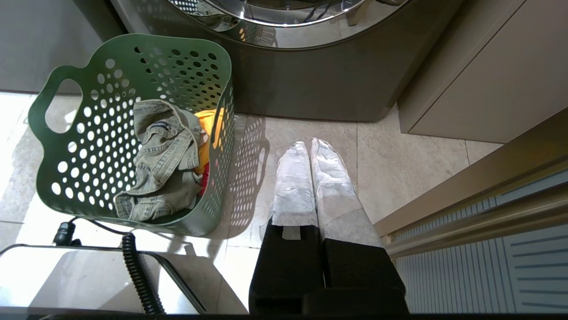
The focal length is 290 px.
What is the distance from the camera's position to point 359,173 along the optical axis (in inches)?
32.08

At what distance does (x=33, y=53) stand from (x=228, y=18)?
21.67 inches

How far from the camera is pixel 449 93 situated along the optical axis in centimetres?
66.9

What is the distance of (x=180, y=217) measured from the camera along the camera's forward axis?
0.697 metres

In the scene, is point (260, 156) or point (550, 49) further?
point (260, 156)

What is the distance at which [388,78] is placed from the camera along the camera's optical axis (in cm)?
67.6

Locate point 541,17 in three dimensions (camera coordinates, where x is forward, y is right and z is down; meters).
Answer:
(0.465, 0.427, -0.237)

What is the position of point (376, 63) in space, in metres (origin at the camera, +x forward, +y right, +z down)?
(0.627, 0.204, -0.214)

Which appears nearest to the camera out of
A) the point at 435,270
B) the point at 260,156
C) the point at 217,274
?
the point at 435,270

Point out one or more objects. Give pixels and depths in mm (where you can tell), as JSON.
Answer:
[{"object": "coiled cable", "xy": [133, 271]}, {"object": "metal rail", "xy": [487, 187], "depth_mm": 333}]

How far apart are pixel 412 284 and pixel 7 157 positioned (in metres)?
1.069

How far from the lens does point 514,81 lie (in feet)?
1.999

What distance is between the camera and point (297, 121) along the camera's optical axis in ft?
2.873

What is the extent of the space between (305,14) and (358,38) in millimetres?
119

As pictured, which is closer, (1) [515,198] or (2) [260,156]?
(1) [515,198]

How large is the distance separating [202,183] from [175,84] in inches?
10.01

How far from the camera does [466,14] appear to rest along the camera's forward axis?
1.784 ft

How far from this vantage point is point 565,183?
9.08 inches
